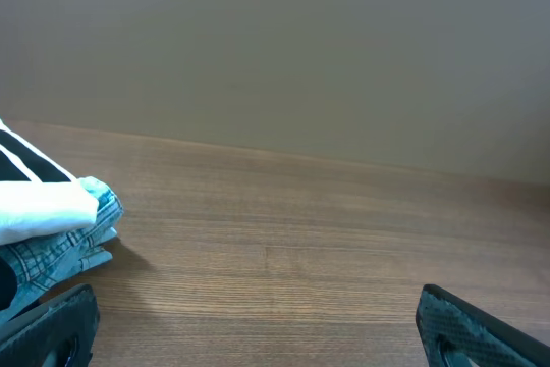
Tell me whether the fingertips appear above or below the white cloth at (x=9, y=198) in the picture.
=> below
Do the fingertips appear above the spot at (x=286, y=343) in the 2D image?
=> yes
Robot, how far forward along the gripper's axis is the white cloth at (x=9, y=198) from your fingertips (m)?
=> 0.090
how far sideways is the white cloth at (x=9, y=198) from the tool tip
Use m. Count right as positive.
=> -0.140
